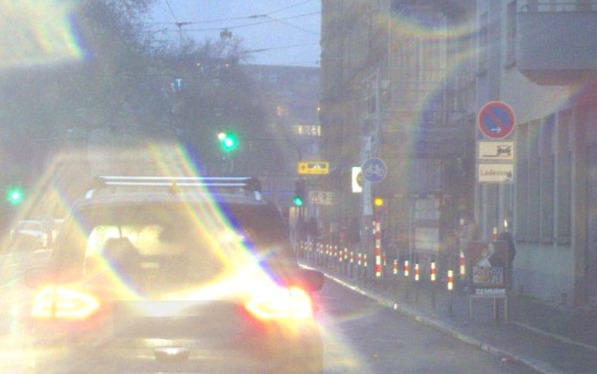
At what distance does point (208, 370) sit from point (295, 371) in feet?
1.64

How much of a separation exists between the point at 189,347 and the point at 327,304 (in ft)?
2.74

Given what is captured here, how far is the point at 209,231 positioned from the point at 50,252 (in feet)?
3.04

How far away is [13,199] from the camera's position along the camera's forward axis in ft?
48.4

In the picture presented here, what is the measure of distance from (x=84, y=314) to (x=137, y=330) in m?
0.33

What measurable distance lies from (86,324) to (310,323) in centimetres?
129

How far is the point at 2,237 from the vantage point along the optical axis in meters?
14.7

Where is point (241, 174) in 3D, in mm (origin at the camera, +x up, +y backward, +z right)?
(72, -14724, -323)

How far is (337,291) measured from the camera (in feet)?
58.8

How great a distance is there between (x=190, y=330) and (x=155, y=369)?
0.30 metres

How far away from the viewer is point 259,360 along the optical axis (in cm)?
1479

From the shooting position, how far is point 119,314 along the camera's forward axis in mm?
14779

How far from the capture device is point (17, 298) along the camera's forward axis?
1472 centimetres

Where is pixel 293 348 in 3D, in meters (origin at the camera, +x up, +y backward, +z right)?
(-0.92, -14.80, -0.03)

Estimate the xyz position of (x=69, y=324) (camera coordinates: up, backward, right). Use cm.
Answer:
(-79, -1478, -132)

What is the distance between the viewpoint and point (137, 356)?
14.7 m

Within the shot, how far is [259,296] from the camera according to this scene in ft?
48.4

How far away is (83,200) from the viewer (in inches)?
582
